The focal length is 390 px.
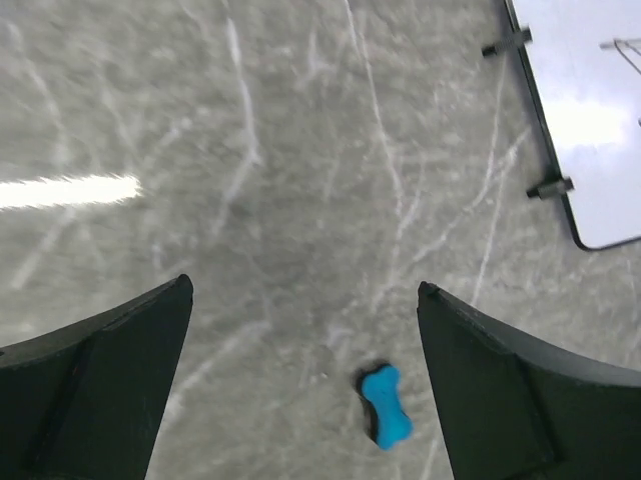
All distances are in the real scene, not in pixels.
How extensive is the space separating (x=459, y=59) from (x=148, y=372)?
0.366 meters

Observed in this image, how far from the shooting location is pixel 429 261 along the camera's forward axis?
36.4 centimetres

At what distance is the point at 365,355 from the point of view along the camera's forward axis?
1.134 feet

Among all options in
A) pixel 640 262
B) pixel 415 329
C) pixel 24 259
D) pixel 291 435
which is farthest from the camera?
pixel 640 262

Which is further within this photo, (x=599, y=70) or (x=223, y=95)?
(x=599, y=70)

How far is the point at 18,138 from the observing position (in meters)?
0.236

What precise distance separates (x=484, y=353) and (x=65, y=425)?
0.092 m

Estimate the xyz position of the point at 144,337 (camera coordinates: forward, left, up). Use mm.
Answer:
(110, 49, -27)

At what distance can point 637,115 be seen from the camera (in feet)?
1.164

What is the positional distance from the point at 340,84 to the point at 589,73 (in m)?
0.233

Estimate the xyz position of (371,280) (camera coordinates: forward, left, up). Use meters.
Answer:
(0.341, -0.045, -0.033)

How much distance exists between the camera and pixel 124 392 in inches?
3.88

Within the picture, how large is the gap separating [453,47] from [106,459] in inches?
15.30

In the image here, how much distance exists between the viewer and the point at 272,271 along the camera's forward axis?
30.6 cm

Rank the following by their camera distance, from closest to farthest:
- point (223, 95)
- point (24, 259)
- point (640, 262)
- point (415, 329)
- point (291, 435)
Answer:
1. point (24, 259)
2. point (223, 95)
3. point (291, 435)
4. point (415, 329)
5. point (640, 262)

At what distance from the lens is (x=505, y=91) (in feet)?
1.253

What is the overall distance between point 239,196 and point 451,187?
19.8cm

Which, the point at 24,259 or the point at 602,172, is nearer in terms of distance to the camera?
the point at 24,259

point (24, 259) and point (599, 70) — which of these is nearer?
point (24, 259)

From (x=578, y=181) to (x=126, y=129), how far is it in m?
0.408

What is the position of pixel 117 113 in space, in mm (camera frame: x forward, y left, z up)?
(256, 132, 85)

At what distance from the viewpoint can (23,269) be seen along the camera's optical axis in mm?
243

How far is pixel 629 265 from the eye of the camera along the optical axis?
1.593ft
